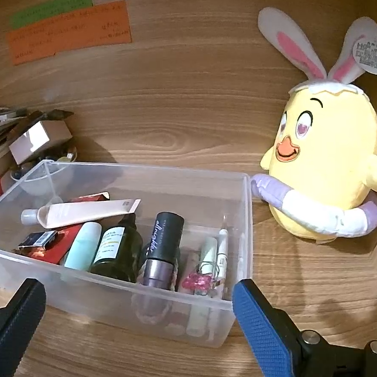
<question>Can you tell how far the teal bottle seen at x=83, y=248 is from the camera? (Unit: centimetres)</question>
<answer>22.4</answer>
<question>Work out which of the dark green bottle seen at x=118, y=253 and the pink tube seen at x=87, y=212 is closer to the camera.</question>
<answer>dark green bottle</answer>
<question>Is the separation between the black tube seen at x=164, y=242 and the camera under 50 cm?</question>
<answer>yes</answer>
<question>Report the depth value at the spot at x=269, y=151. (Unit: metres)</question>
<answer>0.370</answer>
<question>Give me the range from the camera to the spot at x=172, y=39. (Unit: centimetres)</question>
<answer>31.0</answer>
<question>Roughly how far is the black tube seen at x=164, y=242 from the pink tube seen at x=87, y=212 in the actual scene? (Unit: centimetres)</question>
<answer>9.7</answer>
